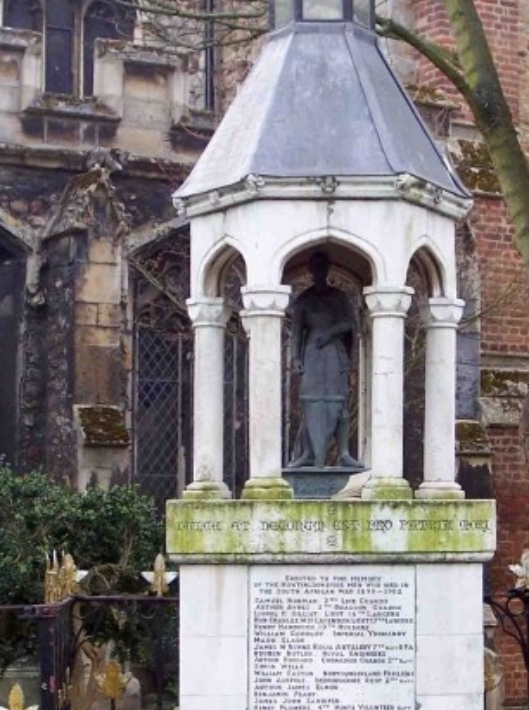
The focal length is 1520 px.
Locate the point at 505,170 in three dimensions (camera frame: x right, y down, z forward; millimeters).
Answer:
(1474, -1129, 9357)

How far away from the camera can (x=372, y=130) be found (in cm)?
623

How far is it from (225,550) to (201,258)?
128cm

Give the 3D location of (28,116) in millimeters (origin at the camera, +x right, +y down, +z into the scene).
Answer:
(-2563, -2587, 16984)

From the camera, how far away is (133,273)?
1701cm

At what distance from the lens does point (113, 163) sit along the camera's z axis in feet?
55.2

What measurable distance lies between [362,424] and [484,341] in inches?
474

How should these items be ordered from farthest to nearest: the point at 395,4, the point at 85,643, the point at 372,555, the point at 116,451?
the point at 395,4 → the point at 116,451 → the point at 85,643 → the point at 372,555

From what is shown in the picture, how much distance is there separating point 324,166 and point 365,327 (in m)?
1.13

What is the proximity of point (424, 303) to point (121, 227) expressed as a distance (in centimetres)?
1034

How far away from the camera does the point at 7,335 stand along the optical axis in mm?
17235

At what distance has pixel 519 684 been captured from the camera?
1657 cm

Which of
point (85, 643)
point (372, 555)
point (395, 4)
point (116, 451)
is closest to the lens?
point (372, 555)

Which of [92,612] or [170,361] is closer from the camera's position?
[92,612]

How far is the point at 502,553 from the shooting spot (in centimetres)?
1727

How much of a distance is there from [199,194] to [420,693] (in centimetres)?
222

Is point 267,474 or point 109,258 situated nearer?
point 267,474

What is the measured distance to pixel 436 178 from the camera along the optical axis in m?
6.31

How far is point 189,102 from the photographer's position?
1763cm

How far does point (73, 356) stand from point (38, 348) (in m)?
0.92

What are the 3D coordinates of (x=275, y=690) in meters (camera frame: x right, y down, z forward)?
(0.04, 1.29, 5.82)

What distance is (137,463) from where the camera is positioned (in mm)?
17265
